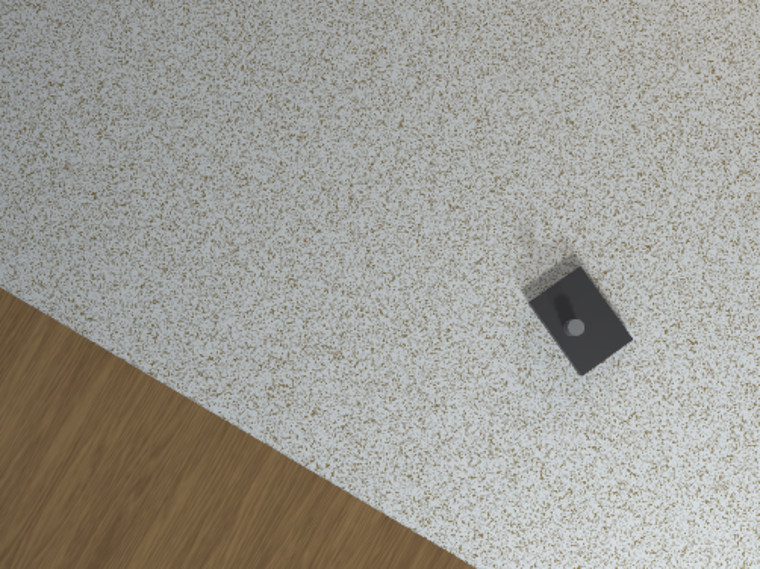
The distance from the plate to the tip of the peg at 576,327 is 0.029 metres.
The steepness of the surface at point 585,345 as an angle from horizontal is 0 degrees.
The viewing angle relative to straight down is 3 degrees.
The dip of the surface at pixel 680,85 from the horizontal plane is 0 degrees.
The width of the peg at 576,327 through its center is 0.012 metres.
